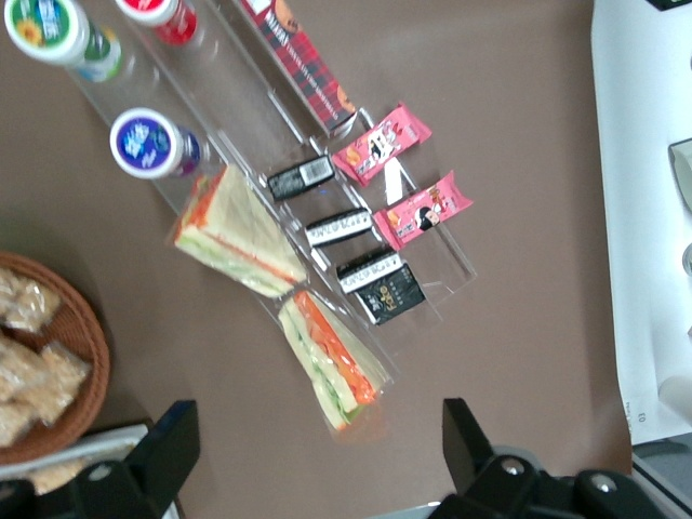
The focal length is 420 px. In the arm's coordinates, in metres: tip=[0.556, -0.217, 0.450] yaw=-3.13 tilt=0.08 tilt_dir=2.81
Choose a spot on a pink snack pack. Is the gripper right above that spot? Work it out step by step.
Pink snack pack: pixel (400, 130)
Going straight down, the gripper lands at: (321, 259)
Gap right in the picture ≈ 0.103 m
Gap up in the picture ≈ 0.155 m
Picture right, in the arm's axes = (cos(yaw), sin(yaw)) = (cos(-3.13), sin(-3.13)) = (-1.000, -0.012)
Picture up, in the arm's axes = (-sin(yaw), cos(yaw)) = (0.012, -1.000)
Move = gap right × picture right + gap up × picture up = 0.103 × (-1.000, -0.012) + 0.155 × (0.012, -1.000) = (-0.101, -0.156) m
Goal = tip + move = (0.556, -0.217) + (-0.101, -0.156) = (0.455, -0.373) m
Length of the move = √((-0.101)² + (-0.156)²) = 0.186 m
Lined up (within 0.02 m)? 0.186 ≥ 0.02, so no
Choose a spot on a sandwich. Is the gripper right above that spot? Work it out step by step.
Sandwich: pixel (227, 229)
Going straight down, the gripper lands at: (321, 259)
Gap right in the picture ≈ -0.077 m
Gap up in the picture ≈ 0.050 m
Picture right, in the arm's axes = (cos(yaw), sin(yaw)) = (cos(-3.13), sin(-3.13)) = (-1.000, -0.012)
Picture up, in the arm's axes = (-sin(yaw), cos(yaw)) = (0.012, -1.000)
Move = gap right × picture right + gap up × picture up = -0.077 × (-1.000, -0.012) + 0.050 × (0.012, -1.000) = (0.078, -0.049) m
Goal = tip + move = (0.556, -0.217) + (0.078, -0.049) = (0.634, -0.266) m
Length of the move = √(0.078² + (-0.049)²) = 0.092 m
Lined up (within 0.02 m)? 0.092 ≥ 0.02, so no
